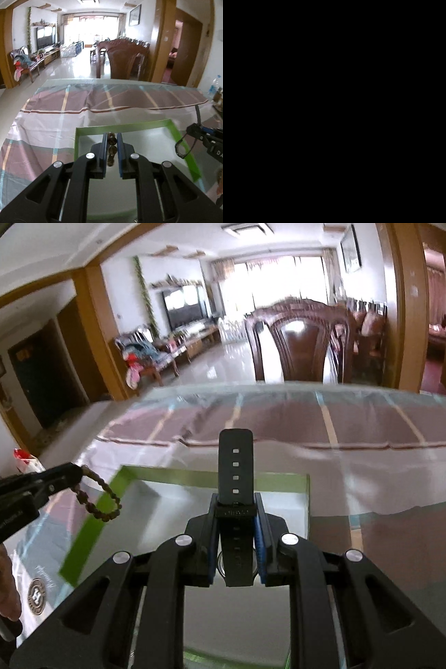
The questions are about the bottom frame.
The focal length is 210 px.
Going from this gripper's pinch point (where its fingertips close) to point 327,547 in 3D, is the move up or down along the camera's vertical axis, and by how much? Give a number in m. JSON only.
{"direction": "down", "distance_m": 0.086}

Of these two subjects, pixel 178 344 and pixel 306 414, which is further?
pixel 178 344

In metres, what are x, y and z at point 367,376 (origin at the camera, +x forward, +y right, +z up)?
(1.907, 1.639, 0.809)

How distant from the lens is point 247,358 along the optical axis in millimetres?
3346

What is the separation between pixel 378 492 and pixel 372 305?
292.2cm

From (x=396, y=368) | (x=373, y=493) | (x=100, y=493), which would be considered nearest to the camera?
(x=373, y=493)

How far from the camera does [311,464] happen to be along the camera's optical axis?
1.013 ft

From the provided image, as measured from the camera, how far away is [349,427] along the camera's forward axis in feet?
1.18

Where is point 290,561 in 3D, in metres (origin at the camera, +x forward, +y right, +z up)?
(0.066, 0.024, -0.042)

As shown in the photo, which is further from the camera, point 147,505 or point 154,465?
point 154,465

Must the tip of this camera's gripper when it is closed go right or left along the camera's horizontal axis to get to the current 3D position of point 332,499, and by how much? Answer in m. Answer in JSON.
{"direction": "right", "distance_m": 0.139}

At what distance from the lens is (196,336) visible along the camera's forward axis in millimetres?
3891

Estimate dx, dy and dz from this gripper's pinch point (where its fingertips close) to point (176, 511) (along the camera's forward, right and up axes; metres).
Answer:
(0.175, -0.082, -0.063)

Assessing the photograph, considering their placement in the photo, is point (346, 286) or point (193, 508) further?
point (346, 286)

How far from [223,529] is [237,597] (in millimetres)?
158

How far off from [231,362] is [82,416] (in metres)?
2.84

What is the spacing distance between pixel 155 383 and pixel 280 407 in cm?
327.0

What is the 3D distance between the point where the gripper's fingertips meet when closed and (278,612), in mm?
152

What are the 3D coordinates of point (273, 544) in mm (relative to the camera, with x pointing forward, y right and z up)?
(74, 20, -38)

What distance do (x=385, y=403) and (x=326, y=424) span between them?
19.5 centimetres

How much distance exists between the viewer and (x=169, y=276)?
3243 millimetres

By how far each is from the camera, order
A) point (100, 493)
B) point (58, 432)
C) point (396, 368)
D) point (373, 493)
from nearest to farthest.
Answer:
point (373, 493) < point (100, 493) < point (396, 368) < point (58, 432)

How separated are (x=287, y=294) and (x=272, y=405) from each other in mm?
5424

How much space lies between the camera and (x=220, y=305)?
189.31 inches

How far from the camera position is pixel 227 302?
4.70 m

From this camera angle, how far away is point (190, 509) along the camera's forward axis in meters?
0.30

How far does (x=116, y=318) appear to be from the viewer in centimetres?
257.6
